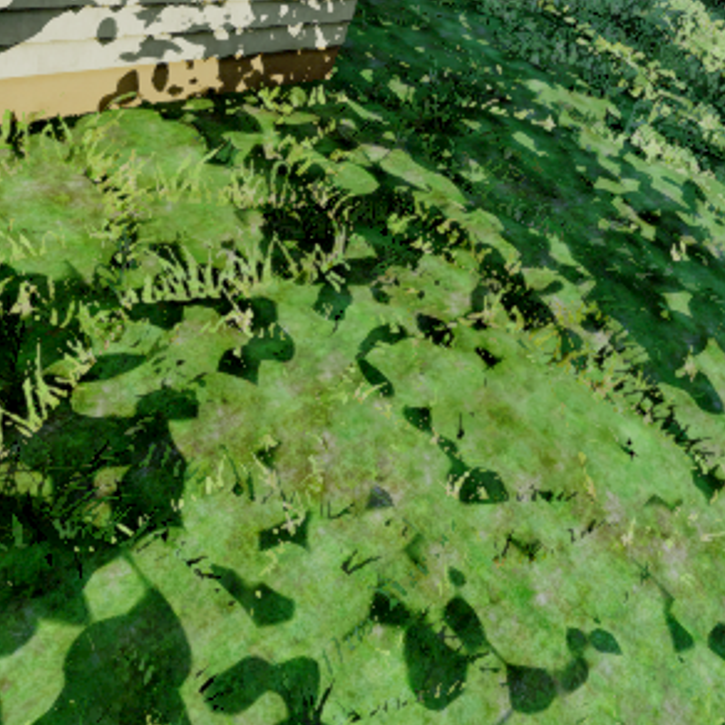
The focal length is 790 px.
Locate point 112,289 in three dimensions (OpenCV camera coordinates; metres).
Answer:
(-1.42, -0.45, 4.61)

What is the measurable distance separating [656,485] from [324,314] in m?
2.39

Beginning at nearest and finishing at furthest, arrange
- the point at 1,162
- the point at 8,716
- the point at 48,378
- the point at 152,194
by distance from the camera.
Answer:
the point at 8,716, the point at 48,378, the point at 1,162, the point at 152,194

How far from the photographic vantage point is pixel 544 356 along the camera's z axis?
18.6ft

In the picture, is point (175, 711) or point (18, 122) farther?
point (18, 122)

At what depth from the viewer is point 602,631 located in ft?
14.1

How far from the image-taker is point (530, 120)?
8.37m

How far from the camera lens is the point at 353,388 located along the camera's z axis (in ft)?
15.9

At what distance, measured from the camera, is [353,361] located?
197 inches

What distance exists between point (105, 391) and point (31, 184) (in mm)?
1742

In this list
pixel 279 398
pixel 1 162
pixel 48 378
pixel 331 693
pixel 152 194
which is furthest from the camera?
pixel 152 194

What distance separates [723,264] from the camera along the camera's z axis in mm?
7534

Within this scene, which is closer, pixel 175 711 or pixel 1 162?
pixel 175 711

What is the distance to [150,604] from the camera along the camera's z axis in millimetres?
3629

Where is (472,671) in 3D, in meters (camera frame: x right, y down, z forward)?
(0.52, 1.40, 3.91)

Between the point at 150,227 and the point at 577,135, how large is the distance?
5.29m

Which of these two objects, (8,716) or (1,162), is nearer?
(8,716)

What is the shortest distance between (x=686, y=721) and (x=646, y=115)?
25.0 feet

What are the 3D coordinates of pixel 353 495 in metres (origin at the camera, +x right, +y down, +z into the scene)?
(-0.04, 0.67, 4.34)

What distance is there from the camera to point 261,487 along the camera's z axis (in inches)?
165

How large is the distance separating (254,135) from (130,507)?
367 centimetres

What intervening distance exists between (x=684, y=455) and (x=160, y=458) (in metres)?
3.45

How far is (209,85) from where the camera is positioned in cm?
648
